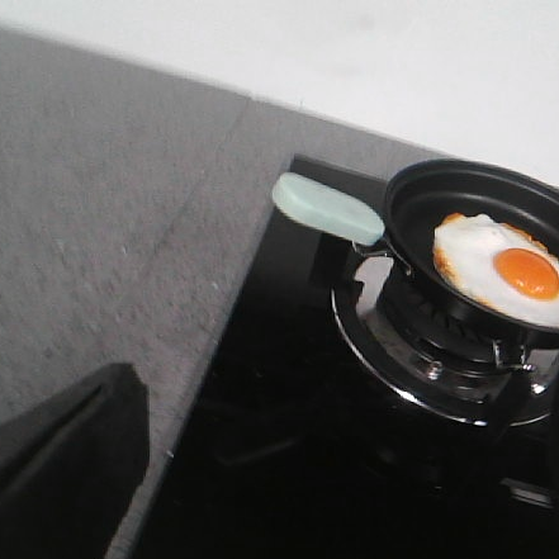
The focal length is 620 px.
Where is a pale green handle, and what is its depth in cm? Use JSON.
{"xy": [311, 203], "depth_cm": 29.6}
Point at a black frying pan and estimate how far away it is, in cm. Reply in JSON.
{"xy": [435, 189], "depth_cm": 43.5}
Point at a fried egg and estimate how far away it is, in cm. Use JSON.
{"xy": [491, 260], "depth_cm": 38.0}
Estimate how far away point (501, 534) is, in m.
0.323
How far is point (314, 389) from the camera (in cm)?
36.0
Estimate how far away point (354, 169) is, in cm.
57.6
